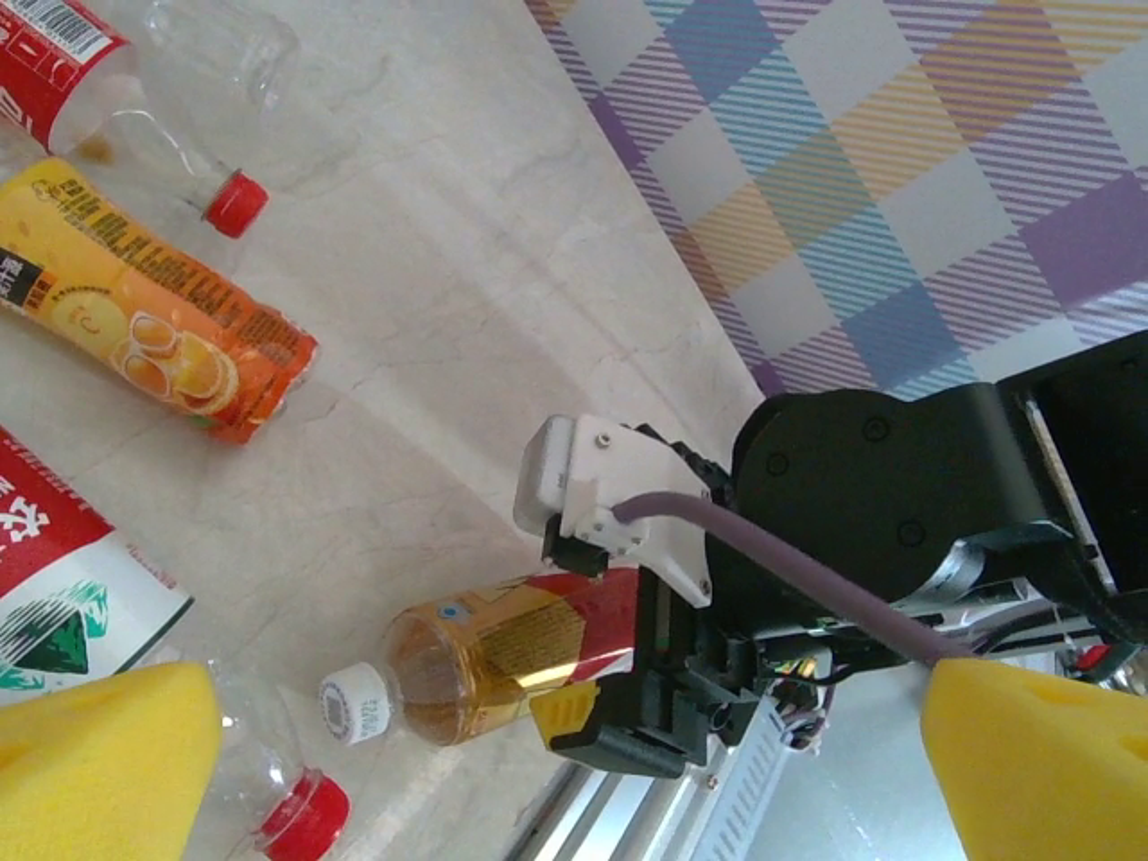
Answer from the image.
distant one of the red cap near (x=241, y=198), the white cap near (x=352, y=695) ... The red cap
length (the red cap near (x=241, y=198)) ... 3.0 centimeters
